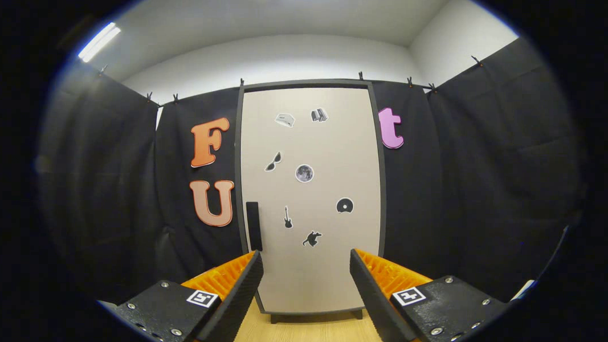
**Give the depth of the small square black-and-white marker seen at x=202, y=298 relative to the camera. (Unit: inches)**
2.4 inches

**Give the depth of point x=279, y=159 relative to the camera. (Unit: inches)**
16.2 inches

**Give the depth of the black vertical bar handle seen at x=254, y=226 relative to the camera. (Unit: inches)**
15.3 inches

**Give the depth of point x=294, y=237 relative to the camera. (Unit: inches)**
15.7 inches

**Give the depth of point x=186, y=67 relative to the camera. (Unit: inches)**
43.6 inches

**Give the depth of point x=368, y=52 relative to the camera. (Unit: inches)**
48.1 inches

